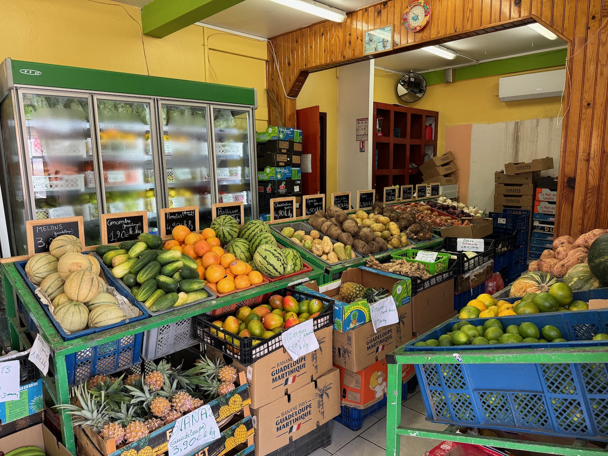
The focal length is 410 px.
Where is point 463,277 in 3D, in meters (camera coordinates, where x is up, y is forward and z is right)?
(-0.42, 3.51, 1.37)

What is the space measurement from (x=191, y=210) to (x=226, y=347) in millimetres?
1313

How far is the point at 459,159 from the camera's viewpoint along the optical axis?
883 centimetres

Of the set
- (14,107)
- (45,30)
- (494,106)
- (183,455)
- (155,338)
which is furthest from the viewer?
(494,106)

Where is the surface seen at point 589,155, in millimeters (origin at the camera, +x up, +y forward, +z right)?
(586, 3316, 2316)

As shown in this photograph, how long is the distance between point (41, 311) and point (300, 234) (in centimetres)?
203

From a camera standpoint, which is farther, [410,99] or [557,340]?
[410,99]

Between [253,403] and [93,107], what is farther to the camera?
[93,107]

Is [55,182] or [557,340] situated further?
[55,182]

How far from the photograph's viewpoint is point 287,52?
20.0 feet

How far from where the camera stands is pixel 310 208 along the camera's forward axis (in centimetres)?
412

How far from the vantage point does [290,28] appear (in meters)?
5.85

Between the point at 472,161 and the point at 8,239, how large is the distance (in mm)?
8029

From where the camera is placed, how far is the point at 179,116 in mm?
4570

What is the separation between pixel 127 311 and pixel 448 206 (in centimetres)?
449

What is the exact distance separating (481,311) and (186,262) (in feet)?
5.74

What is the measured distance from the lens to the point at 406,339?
3000 mm

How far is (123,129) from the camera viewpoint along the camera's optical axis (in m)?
4.23

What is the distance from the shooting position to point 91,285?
2.08 meters

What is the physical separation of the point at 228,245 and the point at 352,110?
485 cm

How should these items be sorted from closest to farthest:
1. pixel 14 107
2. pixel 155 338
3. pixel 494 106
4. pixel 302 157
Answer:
1. pixel 155 338
2. pixel 14 107
3. pixel 302 157
4. pixel 494 106

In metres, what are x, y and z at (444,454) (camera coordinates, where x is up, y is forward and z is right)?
(-1.01, 1.83, 0.63)

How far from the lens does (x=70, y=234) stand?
2559 mm
